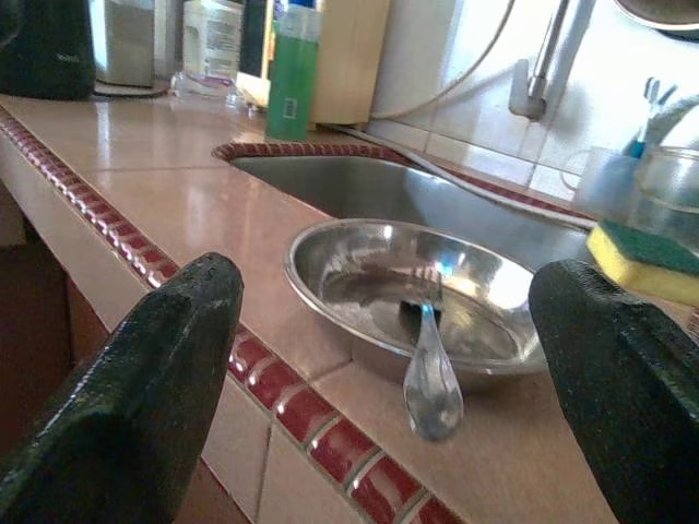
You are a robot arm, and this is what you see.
Operator: Can you tell how far point (x=303, y=425) is from the camera (cm)?
Robot: About 16.5 centimeters
Operator: what depth is point (x=438, y=479) at
I need it in cm.
Robot: About 14.9 centimeters
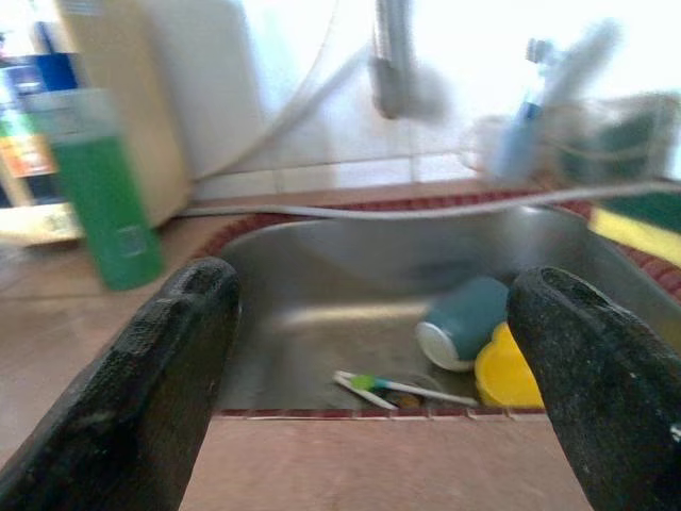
Operator: Can you tell how far point (x=657, y=81) is from the camera (cm)?
Robot: About 46.7 centimeters
Operator: what depth is point (x=177, y=291) at
I need it in cm.
Robot: About 8.1 centimeters
